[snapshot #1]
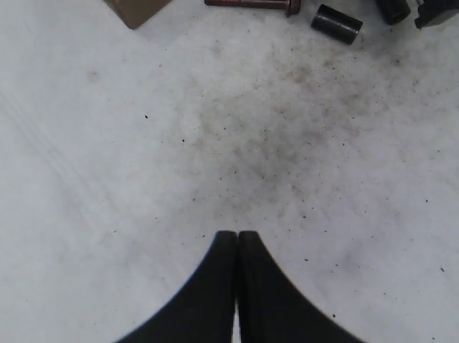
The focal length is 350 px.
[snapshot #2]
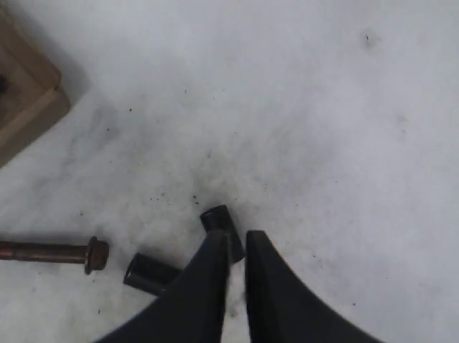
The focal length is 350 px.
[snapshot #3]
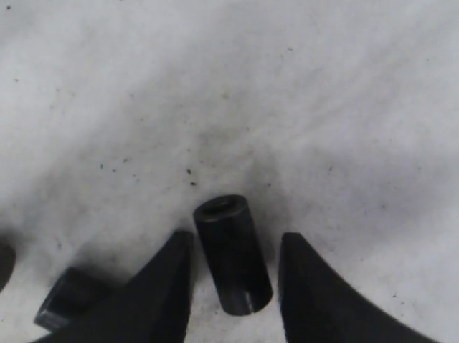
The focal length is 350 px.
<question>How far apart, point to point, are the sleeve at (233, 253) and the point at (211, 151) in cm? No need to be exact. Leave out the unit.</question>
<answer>3</answer>
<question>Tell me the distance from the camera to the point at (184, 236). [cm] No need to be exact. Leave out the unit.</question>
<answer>11</answer>
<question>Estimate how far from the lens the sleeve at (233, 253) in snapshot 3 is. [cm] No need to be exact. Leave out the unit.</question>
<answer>11</answer>
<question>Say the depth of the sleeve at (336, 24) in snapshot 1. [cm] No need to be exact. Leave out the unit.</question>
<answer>26</answer>
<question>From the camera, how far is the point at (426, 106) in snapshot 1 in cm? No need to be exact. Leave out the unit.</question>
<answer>26</answer>
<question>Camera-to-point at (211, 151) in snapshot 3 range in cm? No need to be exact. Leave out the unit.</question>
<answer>12</answer>
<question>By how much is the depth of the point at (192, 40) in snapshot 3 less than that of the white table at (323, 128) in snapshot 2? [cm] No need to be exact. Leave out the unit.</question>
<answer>15</answer>
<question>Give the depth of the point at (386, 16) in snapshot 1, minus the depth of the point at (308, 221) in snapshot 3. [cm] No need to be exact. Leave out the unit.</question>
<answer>14</answer>
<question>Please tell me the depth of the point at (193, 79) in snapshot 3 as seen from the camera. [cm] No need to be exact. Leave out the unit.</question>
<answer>11</answer>
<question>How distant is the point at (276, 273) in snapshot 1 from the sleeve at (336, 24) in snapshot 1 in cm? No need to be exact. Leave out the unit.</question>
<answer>22</answer>
